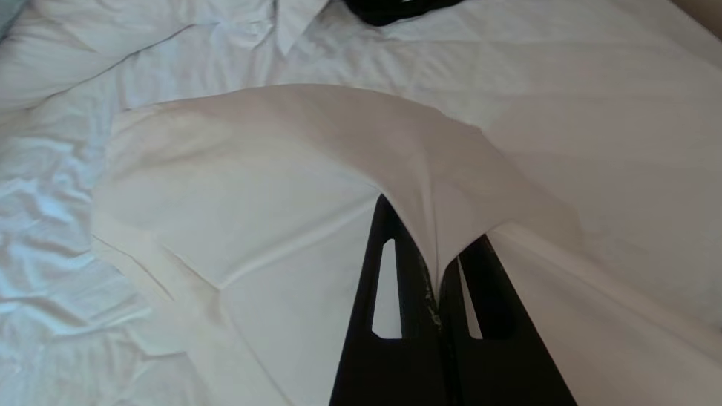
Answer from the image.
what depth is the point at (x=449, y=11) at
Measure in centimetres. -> 87.6
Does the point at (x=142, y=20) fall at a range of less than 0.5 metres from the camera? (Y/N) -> N.
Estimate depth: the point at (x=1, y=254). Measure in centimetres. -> 95.2
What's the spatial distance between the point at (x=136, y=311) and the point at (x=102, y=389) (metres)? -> 0.122
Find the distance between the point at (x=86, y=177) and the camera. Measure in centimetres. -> 95.7
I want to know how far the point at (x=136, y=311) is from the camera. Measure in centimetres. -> 78.2
